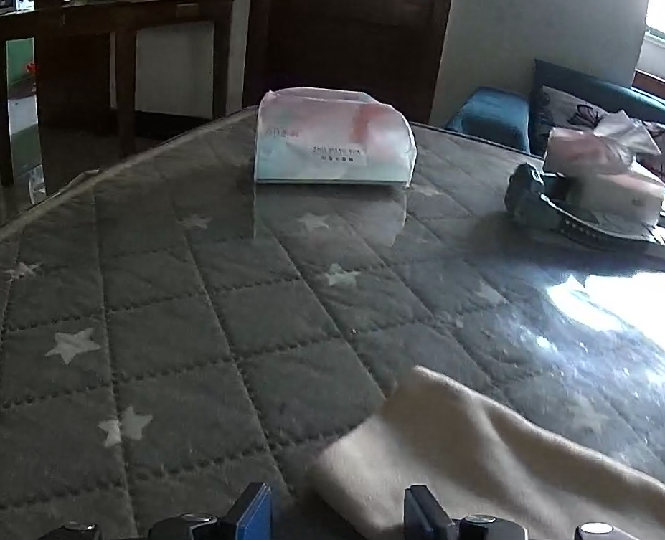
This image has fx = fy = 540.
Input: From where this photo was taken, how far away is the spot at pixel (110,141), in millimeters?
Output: Around 2539 millimeters.
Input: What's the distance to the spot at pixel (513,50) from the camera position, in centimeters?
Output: Looks like 193.0 centimeters.
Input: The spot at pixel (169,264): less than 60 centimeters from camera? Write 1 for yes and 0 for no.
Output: 1
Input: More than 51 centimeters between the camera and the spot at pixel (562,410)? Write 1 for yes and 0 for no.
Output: 0
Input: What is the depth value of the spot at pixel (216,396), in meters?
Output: Its depth is about 0.205 meters.
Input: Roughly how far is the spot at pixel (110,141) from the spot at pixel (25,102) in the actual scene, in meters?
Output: I'd say 1.245 meters.
